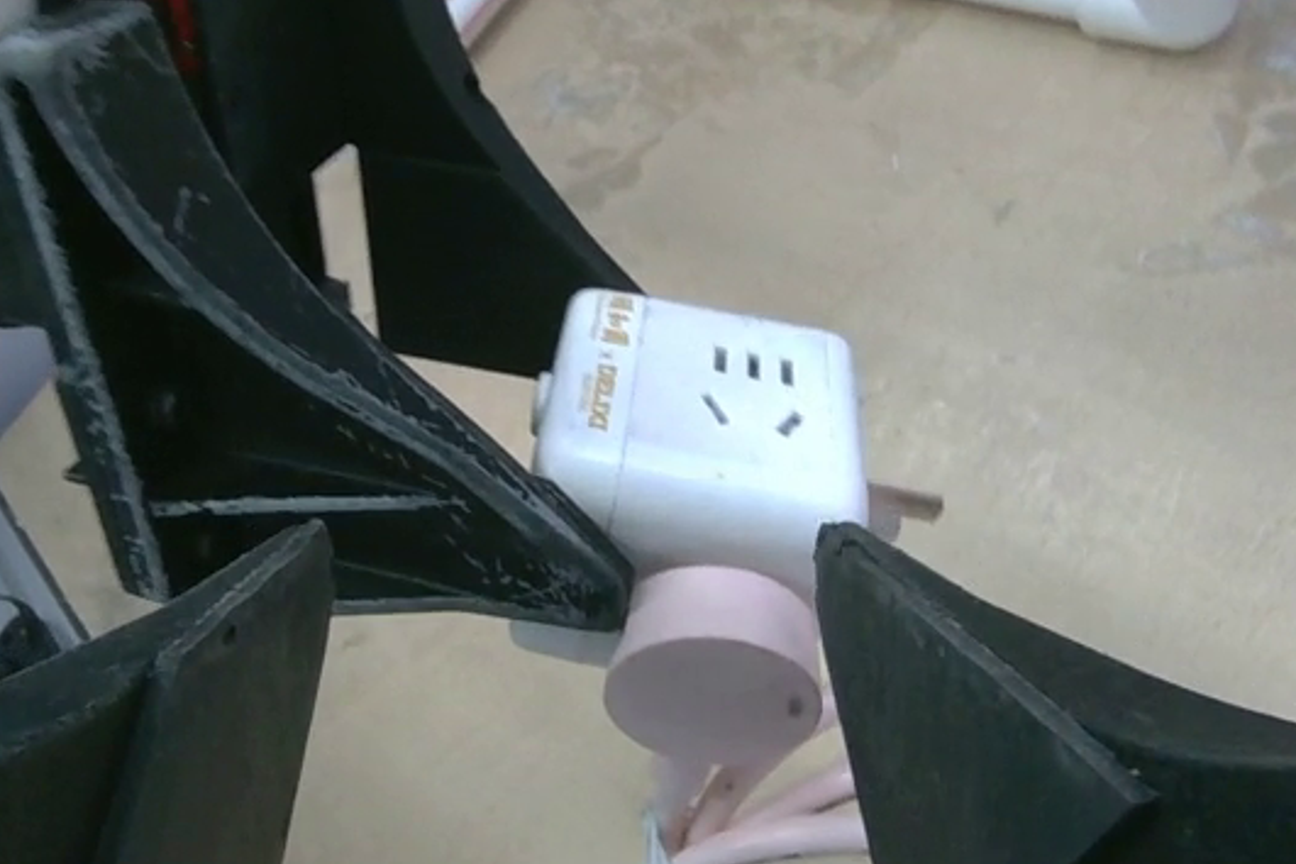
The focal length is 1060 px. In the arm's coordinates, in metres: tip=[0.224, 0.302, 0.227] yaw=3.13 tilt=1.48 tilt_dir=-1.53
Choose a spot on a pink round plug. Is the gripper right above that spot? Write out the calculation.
Pink round plug: at (716, 662)
Spot straight below the gripper: (668, 616)
Offset right in the image ≈ 0.006 m
Offset up in the image ≈ -0.007 m
Image right, in the arm's axes = (cos(yaw), sin(yaw)) = (cos(3.13), sin(3.13)) = (-1.000, 0.012)
Image up, in the arm's axes = (-sin(yaw), cos(yaw)) = (-0.012, -1.000)
Move = offset right · image right + offset up · image up = 0.006 · (-1.000, 0.012) + (-0.007) · (-0.012, -1.000) = (-0.006, 0.007) m
Target = tip + move = (0.224, 0.302) + (-0.006, 0.007) = (0.218, 0.309) m
Length of the move = √((-0.006)² + 0.007²) = 0.009 m
Lined up (within 0.02 m)? 0.009 < 0.02, so yes
